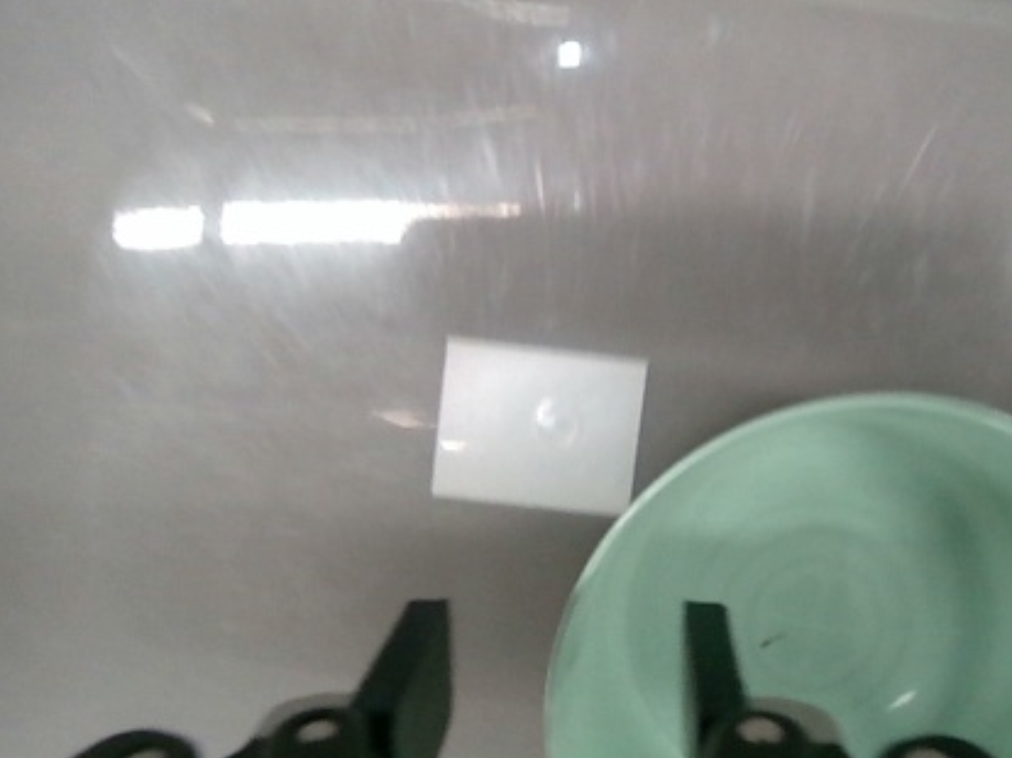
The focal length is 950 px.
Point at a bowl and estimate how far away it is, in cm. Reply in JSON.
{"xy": [932, 641], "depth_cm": 22.3}
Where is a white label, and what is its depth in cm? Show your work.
Location: (541, 426)
Edges: (439, 416), (636, 440)
Size in the image = √((636 - 439)² + (440 - 416)²) = 198 px
True size ≈ 4.4 cm
Depth = focal length · true size / size in the image = 950 · 4.4 / 198 = 21.1 cm
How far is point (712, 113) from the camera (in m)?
0.209
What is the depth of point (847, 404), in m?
0.172
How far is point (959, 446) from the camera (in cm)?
19.4
